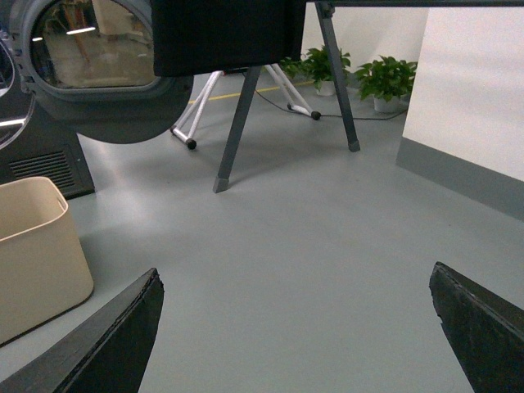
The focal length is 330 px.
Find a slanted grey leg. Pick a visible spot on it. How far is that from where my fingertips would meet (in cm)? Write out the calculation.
Where the fingertips would meet: pixel (287, 273), depth ≈ 10.0 cm
Slanted grey leg: pixel (254, 73), depth ≈ 100.6 cm
Ahead = object depth − fingertip depth = 100.6 − 10.0 = 90.6 cm
Right of the fingertips ≈ -3.3 cm
Down from the fingertips ≈ -41.6 cm
Total distance = √(ahead² + right² + down²) = √(90.6² + (-3.3)² + (-41.6)²) = 99.7 cm
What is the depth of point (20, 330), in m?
0.737
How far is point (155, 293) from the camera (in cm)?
9.5
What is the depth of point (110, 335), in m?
0.072
